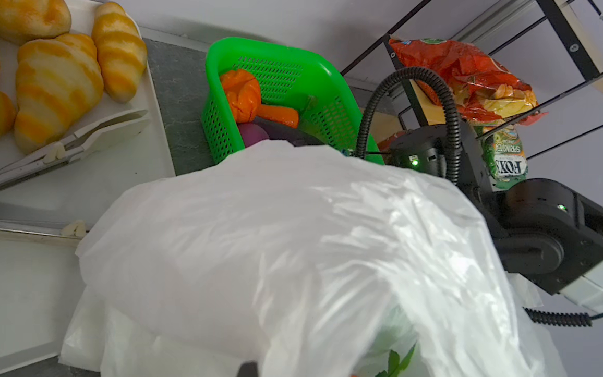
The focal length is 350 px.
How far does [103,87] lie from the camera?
372mm

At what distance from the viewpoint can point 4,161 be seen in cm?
29.6

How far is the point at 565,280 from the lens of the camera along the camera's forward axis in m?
0.317

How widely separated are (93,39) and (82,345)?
320 millimetres

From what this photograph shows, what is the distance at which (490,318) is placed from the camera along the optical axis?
126 millimetres

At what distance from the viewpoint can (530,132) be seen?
2.570 feet

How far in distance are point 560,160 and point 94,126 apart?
82.2cm

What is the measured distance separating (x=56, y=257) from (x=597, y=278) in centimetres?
45.1

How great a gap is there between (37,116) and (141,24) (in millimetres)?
245

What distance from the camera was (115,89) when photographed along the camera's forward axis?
38.3 centimetres

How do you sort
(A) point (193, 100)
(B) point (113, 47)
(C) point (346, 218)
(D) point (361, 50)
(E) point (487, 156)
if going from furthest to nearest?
1. (D) point (361, 50)
2. (E) point (487, 156)
3. (A) point (193, 100)
4. (B) point (113, 47)
5. (C) point (346, 218)

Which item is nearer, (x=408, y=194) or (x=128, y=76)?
(x=408, y=194)

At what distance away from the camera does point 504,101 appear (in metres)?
0.491

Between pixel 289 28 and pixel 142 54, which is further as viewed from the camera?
pixel 289 28

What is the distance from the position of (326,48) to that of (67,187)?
1.822 ft

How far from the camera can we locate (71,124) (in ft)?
1.101

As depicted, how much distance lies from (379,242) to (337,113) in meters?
0.483

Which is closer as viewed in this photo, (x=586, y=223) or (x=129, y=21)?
(x=586, y=223)

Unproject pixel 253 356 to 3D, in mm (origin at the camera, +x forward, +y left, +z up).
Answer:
(96, 14, -43)

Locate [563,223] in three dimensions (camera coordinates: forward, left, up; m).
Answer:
(0.299, -0.196, -0.025)

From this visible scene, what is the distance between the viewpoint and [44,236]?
276 millimetres

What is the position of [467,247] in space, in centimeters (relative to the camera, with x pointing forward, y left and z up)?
(12.9, -5.5, -1.9)

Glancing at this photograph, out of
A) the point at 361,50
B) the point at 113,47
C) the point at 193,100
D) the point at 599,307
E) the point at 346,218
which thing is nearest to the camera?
the point at 346,218
